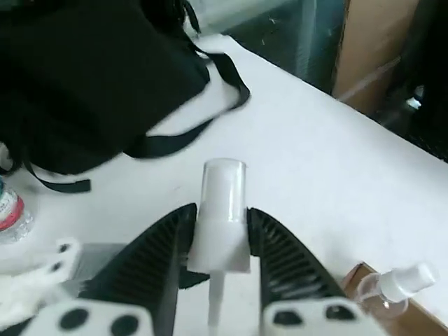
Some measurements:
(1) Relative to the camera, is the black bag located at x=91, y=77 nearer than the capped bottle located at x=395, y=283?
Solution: no
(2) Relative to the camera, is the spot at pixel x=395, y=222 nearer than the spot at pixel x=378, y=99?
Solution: yes
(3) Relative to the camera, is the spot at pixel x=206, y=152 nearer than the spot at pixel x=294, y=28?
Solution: yes
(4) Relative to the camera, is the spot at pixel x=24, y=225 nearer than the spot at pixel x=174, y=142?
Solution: yes
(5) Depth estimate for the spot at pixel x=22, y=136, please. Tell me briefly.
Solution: Looks like 46.4 cm.
